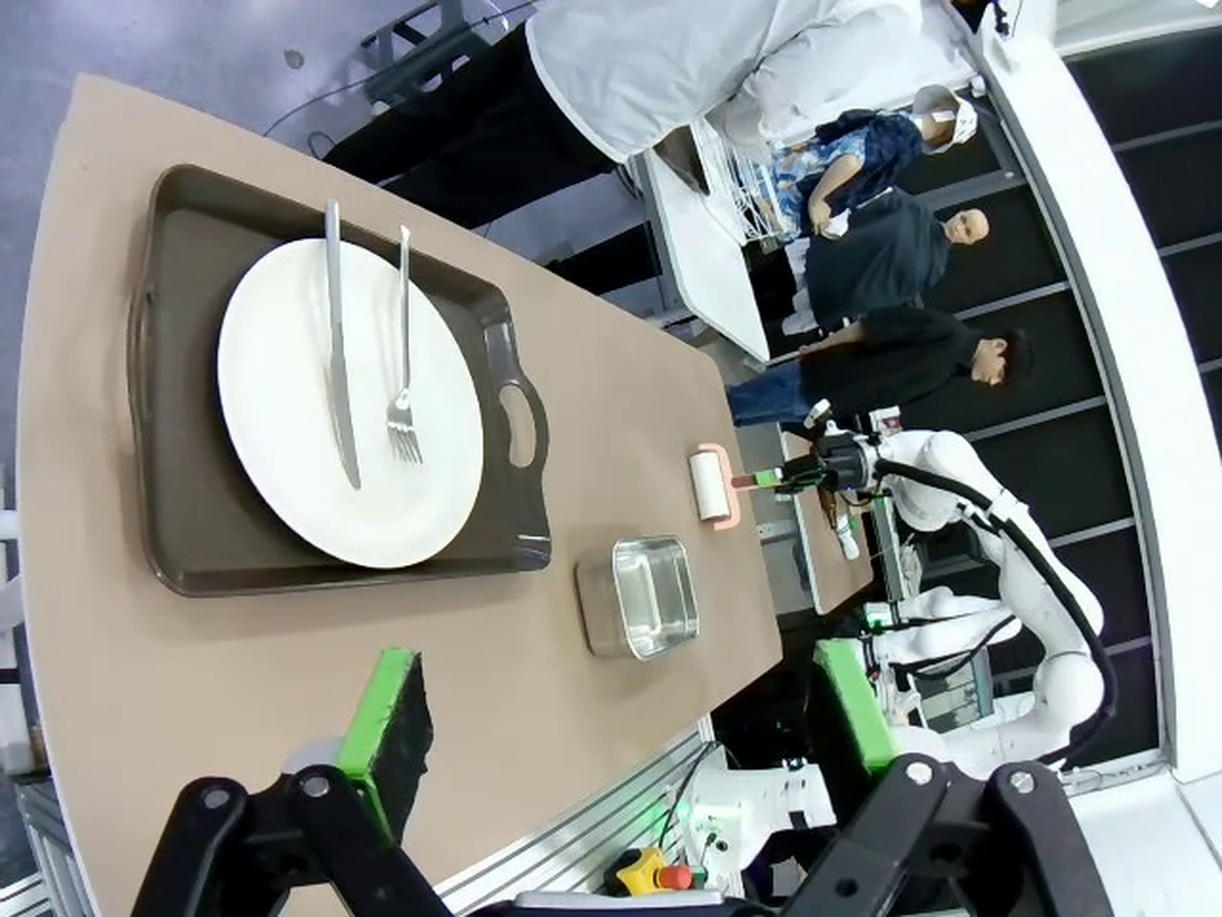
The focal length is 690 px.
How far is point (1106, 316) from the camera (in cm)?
326.1
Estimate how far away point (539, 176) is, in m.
1.117
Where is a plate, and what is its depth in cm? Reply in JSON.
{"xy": [409, 511], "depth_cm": 50.9}
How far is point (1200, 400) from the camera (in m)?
2.965
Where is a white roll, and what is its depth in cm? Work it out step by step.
Pixel: (707, 467)
Endpoints: (702, 451), (715, 519)
Size in pixels = sqrt((715 - 702)^2 + (519 - 451)^2) = 69 px
Real size: about 10.6 cm
Distance = focal length * real size / size in pixels = 690 * 10.6 / 69 = 106.0 cm
